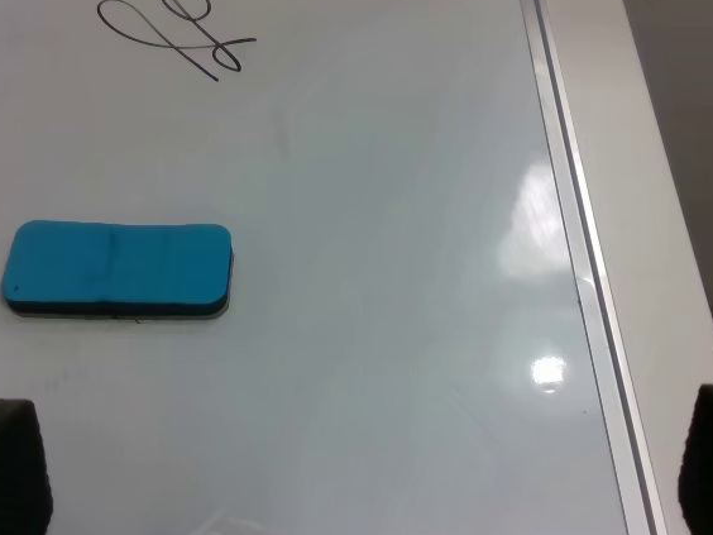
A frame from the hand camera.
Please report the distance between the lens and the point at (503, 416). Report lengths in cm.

about 36.8 cm

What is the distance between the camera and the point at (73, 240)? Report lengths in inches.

about 15.0 in

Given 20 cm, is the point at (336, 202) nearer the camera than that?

no

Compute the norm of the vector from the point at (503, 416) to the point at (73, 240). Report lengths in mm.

about 229 mm

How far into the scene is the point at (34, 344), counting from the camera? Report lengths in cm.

about 37.1 cm

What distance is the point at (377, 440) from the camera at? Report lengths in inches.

about 14.0 in

